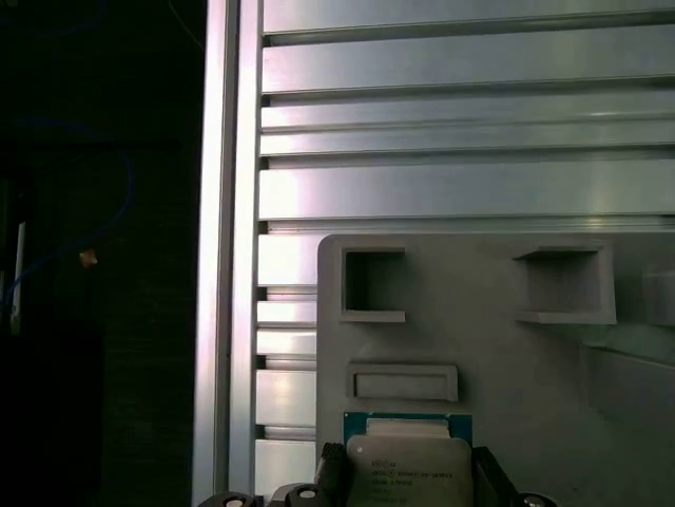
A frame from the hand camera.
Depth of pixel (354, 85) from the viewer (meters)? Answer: Approximately 0.247 m
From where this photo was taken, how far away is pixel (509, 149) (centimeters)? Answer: Approximately 24.0 cm
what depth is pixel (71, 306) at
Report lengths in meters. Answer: Approximately 1.189 m
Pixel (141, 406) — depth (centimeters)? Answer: Approximately 117.0 cm
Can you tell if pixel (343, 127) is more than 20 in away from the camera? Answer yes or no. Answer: No
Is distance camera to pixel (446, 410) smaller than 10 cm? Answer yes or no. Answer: No
